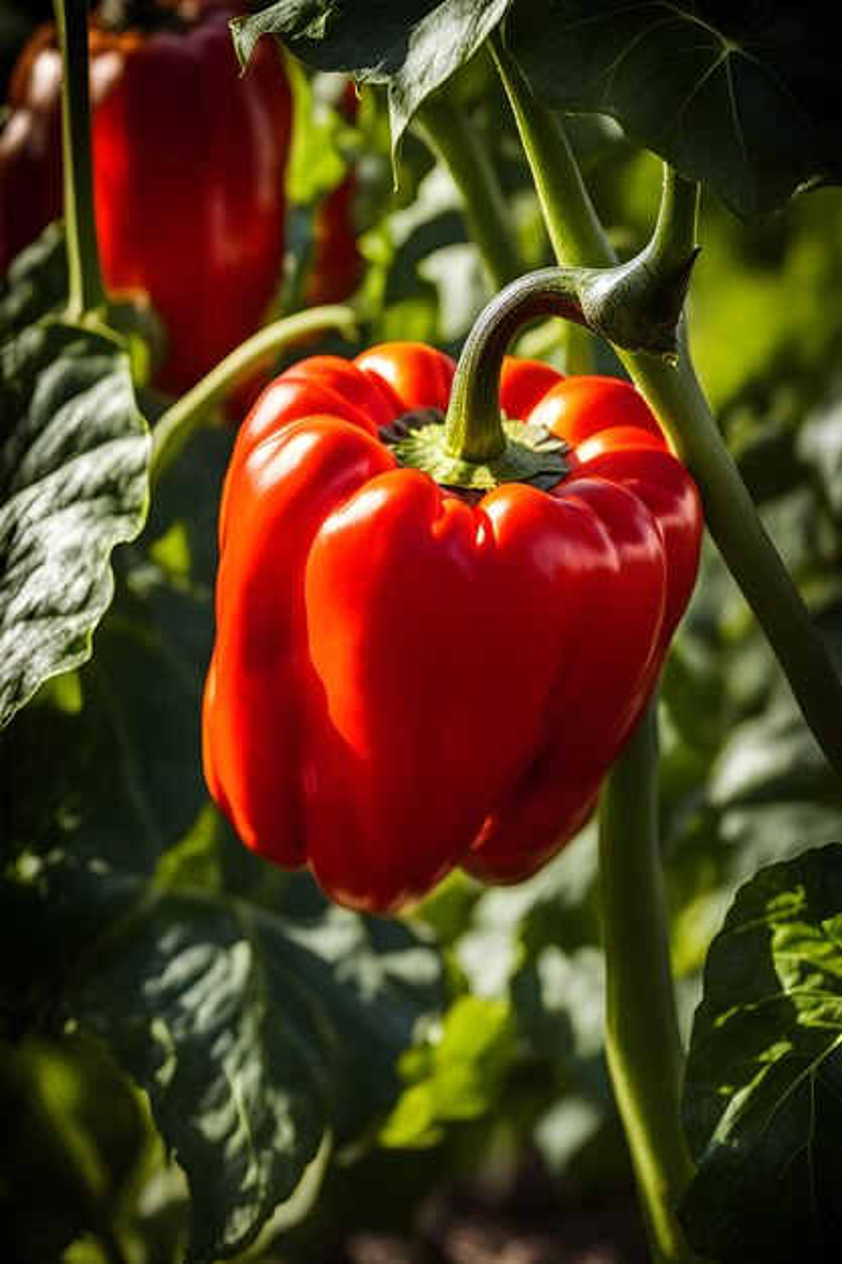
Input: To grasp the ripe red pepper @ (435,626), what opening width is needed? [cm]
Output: 7.8 centimetres
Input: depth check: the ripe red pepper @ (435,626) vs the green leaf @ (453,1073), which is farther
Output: the green leaf
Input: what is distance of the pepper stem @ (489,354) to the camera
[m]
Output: 0.501 metres
